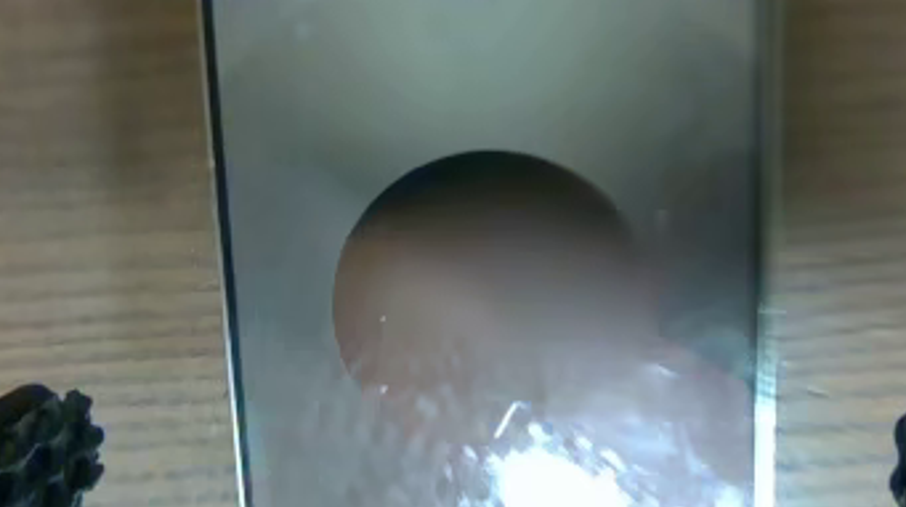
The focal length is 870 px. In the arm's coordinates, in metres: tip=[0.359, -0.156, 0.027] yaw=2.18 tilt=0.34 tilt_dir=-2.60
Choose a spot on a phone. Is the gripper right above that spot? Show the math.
Phone: pixel (490, 242)
Going straight down, the gripper lands at: (484, 363)
Gap right in the picture ≈ 0.000 m
Gap up in the picture ≈ 0.017 m
Picture right, in the arm's axes = (cos(yaw), sin(yaw)) = (cos(2.18), sin(2.18)) = (-0.572, 0.820)
Picture up, in the arm's axes = (-sin(yaw), cos(yaw)) = (-0.820, -0.572)
Move = gap right × picture right + gap up × picture up = 0.000 × (-0.572, 0.820) + 0.017 × (-0.820, -0.572) = (-0.014, -0.010) m
Target = tip + move = (0.359, -0.156) + (-0.014, -0.010) = (0.345, -0.166) m
Length of the move = √((-0.014)² + (-0.010)²) = 0.017 m
Lined up (within 0.02 m)? 0.017 < 0.02, so yes
